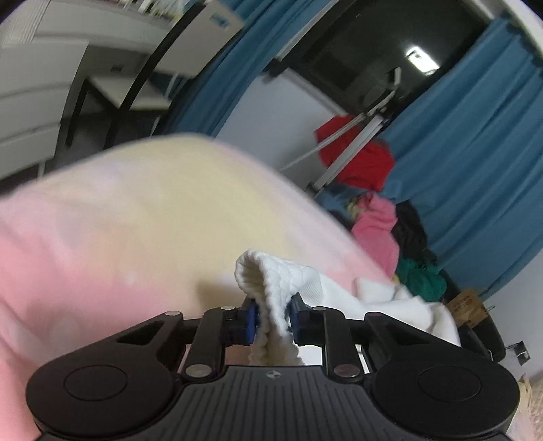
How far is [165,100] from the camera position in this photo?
111.8 centimetres

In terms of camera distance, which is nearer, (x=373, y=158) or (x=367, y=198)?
(x=373, y=158)

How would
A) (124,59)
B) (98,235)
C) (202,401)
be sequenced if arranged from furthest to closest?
(124,59) → (98,235) → (202,401)

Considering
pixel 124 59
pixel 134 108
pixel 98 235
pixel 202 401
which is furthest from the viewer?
pixel 124 59

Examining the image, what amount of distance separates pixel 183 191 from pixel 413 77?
1.64m

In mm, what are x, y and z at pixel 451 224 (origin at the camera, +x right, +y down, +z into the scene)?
(1214, -99, 1418)

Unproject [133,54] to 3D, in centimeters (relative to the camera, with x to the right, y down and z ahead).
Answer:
(-87.7, -116.7, 110.0)

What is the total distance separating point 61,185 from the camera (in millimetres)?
189

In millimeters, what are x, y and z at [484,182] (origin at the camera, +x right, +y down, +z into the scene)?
(1405, -378, 1214)

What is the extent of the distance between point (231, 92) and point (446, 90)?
1.31m

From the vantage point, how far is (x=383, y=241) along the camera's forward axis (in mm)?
1209

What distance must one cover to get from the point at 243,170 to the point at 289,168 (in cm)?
117.9

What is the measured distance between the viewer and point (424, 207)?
4.721ft

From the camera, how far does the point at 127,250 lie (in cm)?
20.0

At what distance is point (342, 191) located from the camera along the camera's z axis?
1340 millimetres

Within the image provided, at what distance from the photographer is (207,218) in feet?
1.05

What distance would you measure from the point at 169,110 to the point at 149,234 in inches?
47.18

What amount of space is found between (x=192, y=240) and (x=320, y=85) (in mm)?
1491

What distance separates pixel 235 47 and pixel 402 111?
42.04 inches

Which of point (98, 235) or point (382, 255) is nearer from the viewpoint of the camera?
point (98, 235)

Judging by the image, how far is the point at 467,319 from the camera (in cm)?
126.5

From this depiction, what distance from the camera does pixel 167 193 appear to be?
30.3 cm
